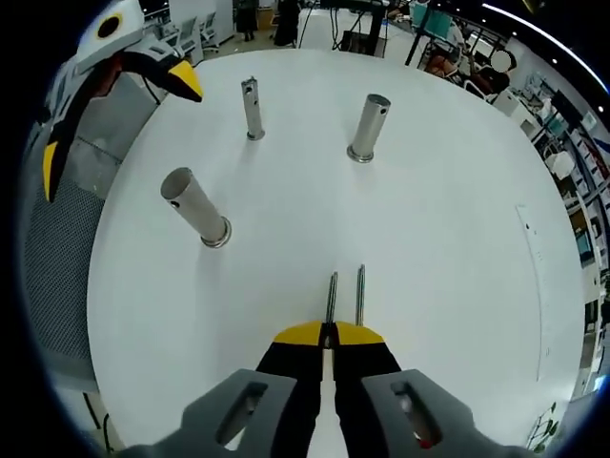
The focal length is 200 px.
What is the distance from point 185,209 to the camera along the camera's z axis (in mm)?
86

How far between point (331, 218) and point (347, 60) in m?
0.388

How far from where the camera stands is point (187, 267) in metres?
0.124

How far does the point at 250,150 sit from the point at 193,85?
86 mm

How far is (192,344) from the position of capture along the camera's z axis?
0.338ft

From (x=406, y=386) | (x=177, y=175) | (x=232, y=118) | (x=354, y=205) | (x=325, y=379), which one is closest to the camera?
(x=406, y=386)

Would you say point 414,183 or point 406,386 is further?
point 414,183

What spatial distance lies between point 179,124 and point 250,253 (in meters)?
0.208

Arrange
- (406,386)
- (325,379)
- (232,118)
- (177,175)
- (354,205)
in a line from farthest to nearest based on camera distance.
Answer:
(232,118), (354,205), (325,379), (177,175), (406,386)

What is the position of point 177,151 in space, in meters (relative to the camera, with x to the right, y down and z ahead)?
(-0.152, -0.089, 0.167)

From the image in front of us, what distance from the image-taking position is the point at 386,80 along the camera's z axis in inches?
10.96

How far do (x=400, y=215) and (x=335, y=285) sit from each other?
0.268 feet

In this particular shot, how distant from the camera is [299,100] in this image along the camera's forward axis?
214mm

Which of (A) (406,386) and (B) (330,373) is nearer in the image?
(A) (406,386)

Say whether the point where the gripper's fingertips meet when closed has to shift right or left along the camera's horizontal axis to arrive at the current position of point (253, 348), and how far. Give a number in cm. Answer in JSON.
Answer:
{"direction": "left", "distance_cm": 4.5}

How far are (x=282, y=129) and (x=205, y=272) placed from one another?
15.5 centimetres

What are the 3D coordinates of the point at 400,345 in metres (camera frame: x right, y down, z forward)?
(0.058, 0.079, 0.118)

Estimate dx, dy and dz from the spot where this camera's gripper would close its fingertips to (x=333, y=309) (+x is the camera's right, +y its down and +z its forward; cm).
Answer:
(0.6, -1.2, -0.1)

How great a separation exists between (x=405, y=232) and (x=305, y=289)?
0.299 feet

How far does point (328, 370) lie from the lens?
0.355ft

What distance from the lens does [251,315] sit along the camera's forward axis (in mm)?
118

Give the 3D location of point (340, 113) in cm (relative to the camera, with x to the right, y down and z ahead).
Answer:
(2.7, -14.3, 20.9)

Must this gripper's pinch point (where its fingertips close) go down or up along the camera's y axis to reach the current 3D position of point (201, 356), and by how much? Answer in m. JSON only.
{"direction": "down", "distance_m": 0.021}

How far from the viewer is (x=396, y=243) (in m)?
0.148

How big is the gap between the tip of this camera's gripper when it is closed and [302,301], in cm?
2.3

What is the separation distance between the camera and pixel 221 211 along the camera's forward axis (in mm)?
145

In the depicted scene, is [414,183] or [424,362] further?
[414,183]
